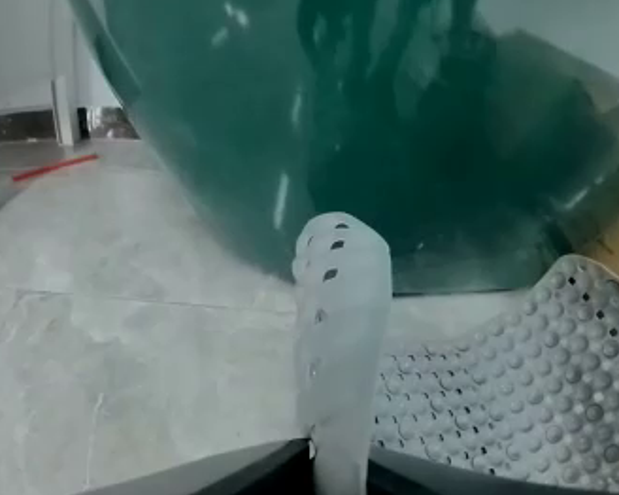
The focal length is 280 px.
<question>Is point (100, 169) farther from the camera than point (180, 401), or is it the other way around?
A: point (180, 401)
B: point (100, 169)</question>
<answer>B</answer>
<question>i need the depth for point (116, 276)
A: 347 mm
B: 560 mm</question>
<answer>A</answer>
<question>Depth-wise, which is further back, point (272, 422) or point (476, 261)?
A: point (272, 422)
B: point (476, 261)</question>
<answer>B</answer>
